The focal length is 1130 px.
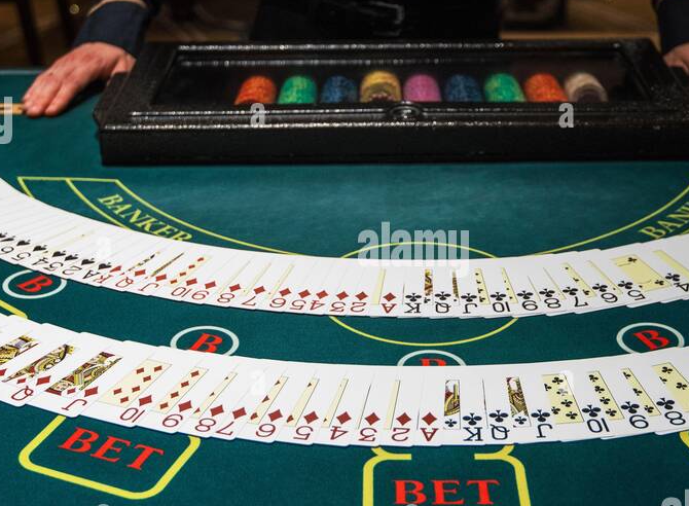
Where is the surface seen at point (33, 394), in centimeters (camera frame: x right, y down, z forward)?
(-32, 15, 119)

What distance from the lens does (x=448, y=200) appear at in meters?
1.61

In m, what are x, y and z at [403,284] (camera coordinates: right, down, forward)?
(0.07, 0.04, 1.38)

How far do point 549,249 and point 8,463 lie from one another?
725 mm

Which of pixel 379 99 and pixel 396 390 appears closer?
pixel 396 390

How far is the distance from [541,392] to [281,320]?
331 millimetres

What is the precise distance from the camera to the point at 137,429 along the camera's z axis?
1135 millimetres

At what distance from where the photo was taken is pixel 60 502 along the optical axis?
103 cm

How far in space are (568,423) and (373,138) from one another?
695mm

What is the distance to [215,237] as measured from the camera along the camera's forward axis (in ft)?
5.00

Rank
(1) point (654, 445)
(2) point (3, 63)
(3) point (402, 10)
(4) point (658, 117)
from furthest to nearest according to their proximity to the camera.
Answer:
(2) point (3, 63) → (3) point (402, 10) → (4) point (658, 117) → (1) point (654, 445)

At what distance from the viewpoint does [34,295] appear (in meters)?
1.40

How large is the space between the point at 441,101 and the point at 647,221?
0.38 m

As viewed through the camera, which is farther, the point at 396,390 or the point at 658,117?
the point at 658,117

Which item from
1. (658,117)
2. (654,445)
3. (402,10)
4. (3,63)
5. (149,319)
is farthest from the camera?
(3,63)

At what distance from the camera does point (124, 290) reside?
55.1 inches

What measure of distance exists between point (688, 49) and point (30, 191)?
115cm

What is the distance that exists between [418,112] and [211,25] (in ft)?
13.7

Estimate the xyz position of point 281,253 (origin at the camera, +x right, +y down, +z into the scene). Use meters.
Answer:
(-0.08, 0.00, 1.47)

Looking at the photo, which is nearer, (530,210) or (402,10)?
(530,210)

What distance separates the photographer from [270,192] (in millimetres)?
1650

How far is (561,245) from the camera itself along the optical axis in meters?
1.47

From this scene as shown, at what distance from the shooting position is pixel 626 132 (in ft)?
5.45
